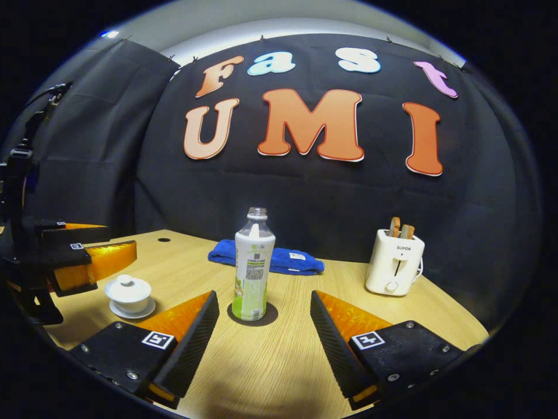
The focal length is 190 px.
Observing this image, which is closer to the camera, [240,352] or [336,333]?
[336,333]

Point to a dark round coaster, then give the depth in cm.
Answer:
(274, 316), 29.9 cm

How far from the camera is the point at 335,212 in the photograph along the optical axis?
59.1 centimetres

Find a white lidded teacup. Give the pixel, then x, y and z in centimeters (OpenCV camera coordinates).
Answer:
[128,292], at (-22.4, 14.1, 18.4)

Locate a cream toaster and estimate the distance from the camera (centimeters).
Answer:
(393,267), 36.6 centimeters

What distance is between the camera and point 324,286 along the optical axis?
0.447 metres

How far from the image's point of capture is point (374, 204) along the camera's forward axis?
0.551 meters

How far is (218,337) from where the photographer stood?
0.715 ft

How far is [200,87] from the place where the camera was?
0.722 m

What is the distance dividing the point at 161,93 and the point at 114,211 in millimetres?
933

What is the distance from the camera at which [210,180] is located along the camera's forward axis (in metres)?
0.691

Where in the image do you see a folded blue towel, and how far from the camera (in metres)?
(292, 261), 0.532 metres

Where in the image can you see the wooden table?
(431, 308)

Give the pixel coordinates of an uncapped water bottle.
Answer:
(253, 273)

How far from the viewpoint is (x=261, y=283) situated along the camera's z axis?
10.64 inches

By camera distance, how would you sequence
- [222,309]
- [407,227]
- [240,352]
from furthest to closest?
[407,227] > [222,309] > [240,352]

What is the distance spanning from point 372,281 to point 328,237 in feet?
0.796

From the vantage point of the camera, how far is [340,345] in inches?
2.58

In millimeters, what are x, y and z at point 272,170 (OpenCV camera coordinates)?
(-21, -150, 627)

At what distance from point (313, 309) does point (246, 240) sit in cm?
15.1

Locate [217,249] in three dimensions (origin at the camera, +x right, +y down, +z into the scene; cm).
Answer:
(-18.1, 13.6, 52.1)

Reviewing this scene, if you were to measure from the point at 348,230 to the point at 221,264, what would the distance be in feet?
1.381

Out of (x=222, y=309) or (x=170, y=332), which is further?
(x=222, y=309)
